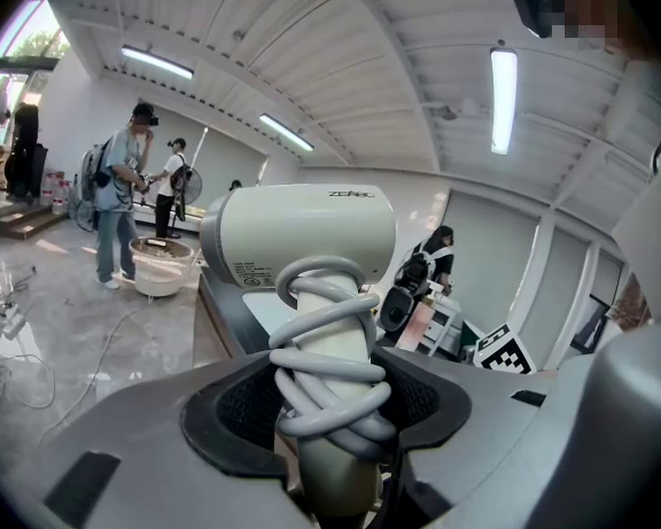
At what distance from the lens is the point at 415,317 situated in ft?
1.610

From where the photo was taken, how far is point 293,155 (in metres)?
4.585

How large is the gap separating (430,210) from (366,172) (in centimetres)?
167.2

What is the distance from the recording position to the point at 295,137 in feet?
9.254

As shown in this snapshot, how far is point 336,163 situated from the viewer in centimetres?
398.4

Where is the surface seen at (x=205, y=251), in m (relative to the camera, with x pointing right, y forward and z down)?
(-0.077, 0.094, -0.008)

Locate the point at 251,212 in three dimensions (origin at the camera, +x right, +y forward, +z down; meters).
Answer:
(-0.044, 0.091, -0.029)

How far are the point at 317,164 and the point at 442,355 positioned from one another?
16.967ft

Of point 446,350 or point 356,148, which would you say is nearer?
point 446,350

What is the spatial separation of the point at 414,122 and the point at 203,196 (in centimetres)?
446.9

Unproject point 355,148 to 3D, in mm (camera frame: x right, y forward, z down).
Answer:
(539, 3312, -2479)

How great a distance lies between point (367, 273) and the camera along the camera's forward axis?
0.098 m

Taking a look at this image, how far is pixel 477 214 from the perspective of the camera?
244.6 cm

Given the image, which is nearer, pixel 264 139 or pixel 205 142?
pixel 205 142

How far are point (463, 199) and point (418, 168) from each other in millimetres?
988

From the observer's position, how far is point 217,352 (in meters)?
0.422

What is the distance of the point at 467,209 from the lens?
254.4 centimetres

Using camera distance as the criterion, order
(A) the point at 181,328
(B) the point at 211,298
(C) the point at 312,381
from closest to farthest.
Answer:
(C) the point at 312,381, (B) the point at 211,298, (A) the point at 181,328

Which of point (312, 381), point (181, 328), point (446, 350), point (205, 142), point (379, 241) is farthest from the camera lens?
point (205, 142)

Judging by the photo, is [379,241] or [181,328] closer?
[379,241]

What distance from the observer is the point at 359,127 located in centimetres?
255.2

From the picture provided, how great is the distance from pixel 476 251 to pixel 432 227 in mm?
874

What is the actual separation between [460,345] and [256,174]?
5701 millimetres
